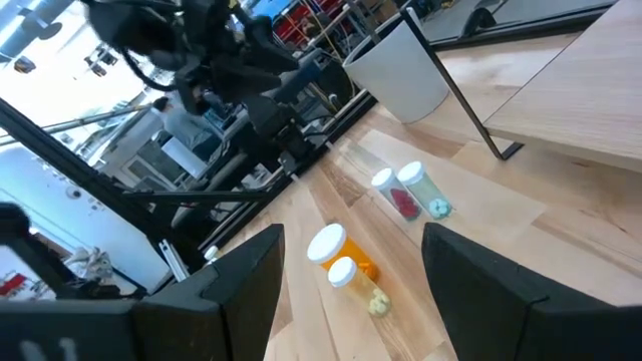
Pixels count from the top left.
Which way, and how far, should the hand shift sideways to be centered on the orange bottle at [333, 246]?

0.1 inches to the left

For the orange bottle at [333, 246], give the up-or-down offset from the gripper's boresight in the wrist image.
A. 4.1 inches up
B. 4.1 inches down

B

Estimate how much forward motion is left before the fingertips come level with the orange bottle at [333, 246].
A. 4.1 inches
B. 10.0 inches
C. 6.4 inches

C

